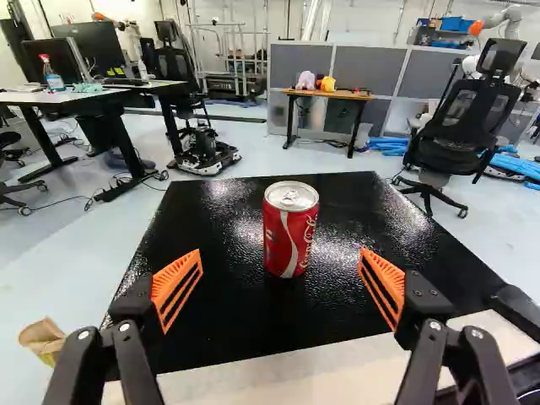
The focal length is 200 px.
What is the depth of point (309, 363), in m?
0.175
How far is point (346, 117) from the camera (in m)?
2.767
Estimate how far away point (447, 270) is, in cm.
25.9
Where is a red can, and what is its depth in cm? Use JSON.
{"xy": [289, 232], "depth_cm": 20.1}
